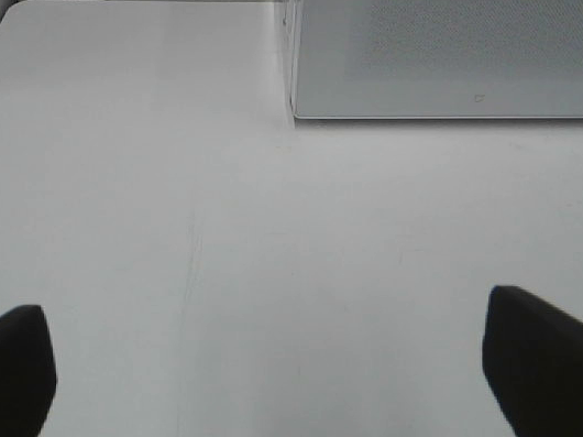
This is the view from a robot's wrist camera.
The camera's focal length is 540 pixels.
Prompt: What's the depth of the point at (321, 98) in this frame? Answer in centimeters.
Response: It's about 51.1 cm away.

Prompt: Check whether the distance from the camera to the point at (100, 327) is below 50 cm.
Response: Yes.

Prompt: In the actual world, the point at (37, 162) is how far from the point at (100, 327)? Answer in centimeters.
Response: I get 19.0 cm.

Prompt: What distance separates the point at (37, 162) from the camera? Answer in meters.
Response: About 0.493 m from the camera.

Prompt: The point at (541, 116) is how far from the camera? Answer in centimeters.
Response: It's roughly 54.9 cm from the lens.

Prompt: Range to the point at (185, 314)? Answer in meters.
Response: I'd say 0.404 m.

